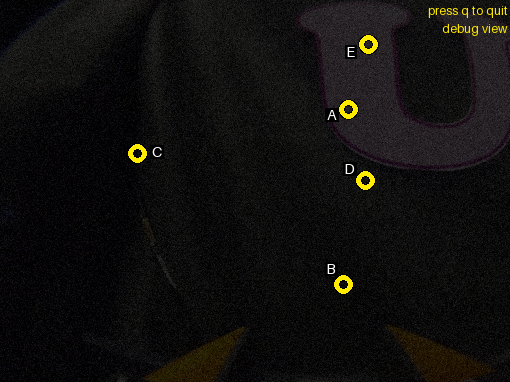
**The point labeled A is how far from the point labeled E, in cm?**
10.4 cm

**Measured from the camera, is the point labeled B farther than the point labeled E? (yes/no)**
yes

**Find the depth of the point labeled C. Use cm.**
34.1 cm

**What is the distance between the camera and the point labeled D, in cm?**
28.6 cm

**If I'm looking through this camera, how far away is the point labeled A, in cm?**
27.4 cm

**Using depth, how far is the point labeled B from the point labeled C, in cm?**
36.1 cm

